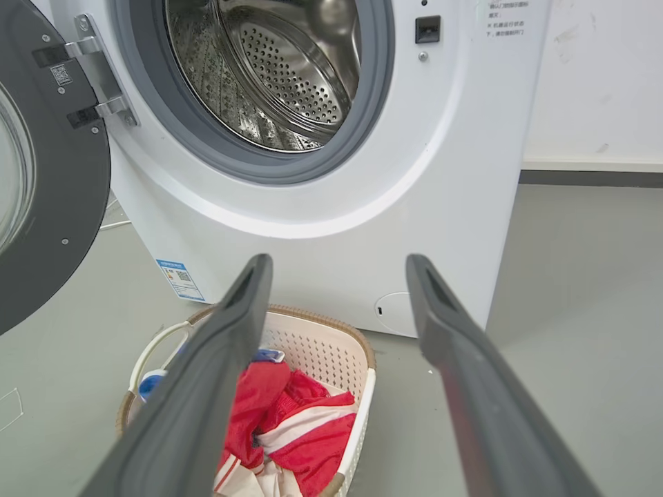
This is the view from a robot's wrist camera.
The drum at pixel column 280, row 76 is how far from the camera, in cm? Digits only.
74.5
What's the z-distance of pixel column 61, row 379 from the camera, in cm? Digits only.
67.5
Camera-wise, pixel column 503, row 334 or pixel column 540, row 42, which is closer?
pixel column 540, row 42
What distance is there between pixel column 540, row 42 and the drum at pixel column 280, row 76, in cm? Digits only.
58.8
